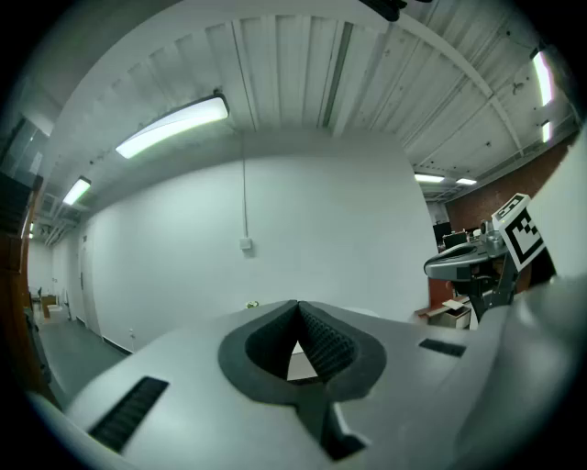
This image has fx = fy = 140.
Q: Check if point (242, 226) is closer to camera than point (412, 181). Reply YES or NO.
A: YES.
Q: camera to point (279, 127) distance pls
Report lengths in meters.
A: It's roughly 1.36 m from the lens.
Q: How much distance separates the camera from point (207, 178) (meters)?
A: It's roughly 1.21 m from the lens.
Q: Point (226, 167) is how far from the camera (meters)?
A: Estimated at 1.24 m.
